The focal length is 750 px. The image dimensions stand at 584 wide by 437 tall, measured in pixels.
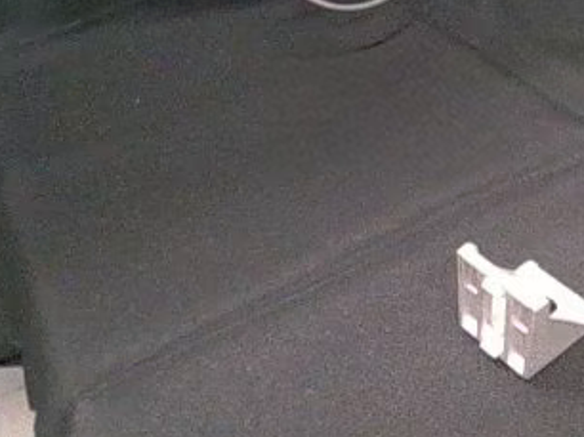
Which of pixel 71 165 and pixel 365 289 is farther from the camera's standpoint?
pixel 71 165

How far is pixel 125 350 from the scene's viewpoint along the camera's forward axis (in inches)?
11.30

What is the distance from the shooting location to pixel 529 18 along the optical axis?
16.12 inches

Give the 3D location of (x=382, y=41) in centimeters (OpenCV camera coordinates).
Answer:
(5.0, -9.6, 41.2)

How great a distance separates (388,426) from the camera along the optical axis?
0.244 metres

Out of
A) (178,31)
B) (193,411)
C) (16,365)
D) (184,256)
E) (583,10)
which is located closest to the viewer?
(193,411)

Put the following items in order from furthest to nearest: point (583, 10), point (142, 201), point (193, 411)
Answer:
point (583, 10), point (142, 201), point (193, 411)

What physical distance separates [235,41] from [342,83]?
0.077 m

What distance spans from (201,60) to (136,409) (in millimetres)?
217

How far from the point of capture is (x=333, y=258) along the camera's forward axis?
11.91 inches

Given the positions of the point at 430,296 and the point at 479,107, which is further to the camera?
the point at 479,107

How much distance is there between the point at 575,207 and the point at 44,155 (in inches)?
9.85

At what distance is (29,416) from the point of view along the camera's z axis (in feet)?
3.777

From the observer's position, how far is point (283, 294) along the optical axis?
0.962 feet

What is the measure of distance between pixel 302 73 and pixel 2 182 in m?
0.155

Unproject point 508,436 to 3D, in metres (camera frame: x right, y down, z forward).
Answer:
(0.070, 0.071, 0.233)

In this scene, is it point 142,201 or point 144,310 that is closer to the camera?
point 144,310

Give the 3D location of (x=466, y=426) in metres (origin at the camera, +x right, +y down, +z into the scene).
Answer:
(0.057, 0.068, 0.239)

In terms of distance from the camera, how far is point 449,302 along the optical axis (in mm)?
277

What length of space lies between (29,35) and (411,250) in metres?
0.287

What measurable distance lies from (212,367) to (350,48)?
0.683ft

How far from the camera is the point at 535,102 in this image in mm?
356

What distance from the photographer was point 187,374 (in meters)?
0.274
